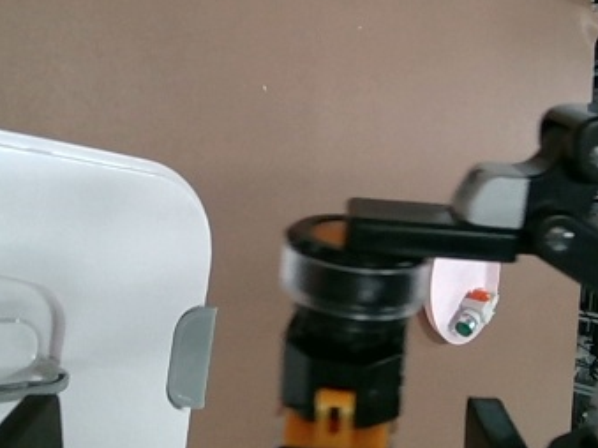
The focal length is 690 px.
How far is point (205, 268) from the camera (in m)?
0.44
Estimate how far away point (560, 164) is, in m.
0.19
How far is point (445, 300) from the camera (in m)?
0.92
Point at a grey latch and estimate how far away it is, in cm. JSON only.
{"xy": [191, 346], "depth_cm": 42.8}
